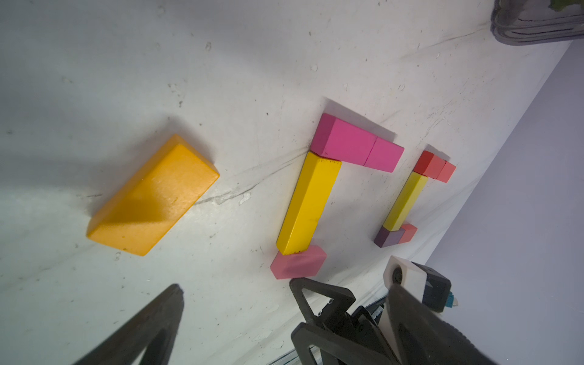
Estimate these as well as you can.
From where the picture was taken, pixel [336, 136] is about 15 cm away.
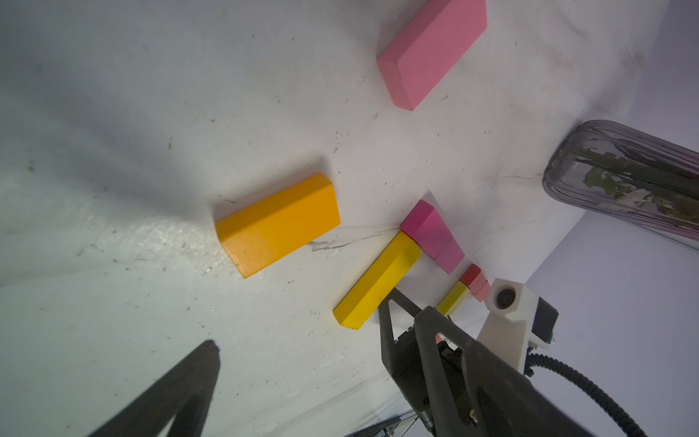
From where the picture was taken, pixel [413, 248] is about 21 cm away.
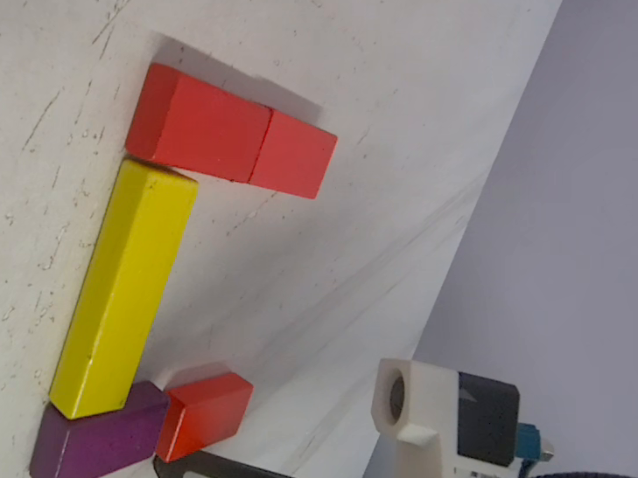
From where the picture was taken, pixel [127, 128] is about 19 cm away.
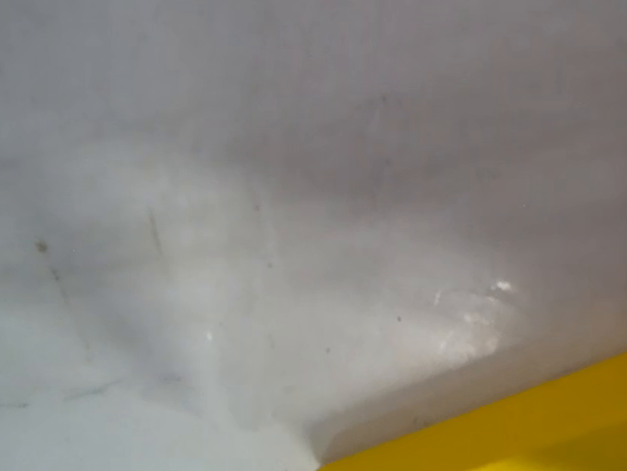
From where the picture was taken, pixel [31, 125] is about 10 cm away.
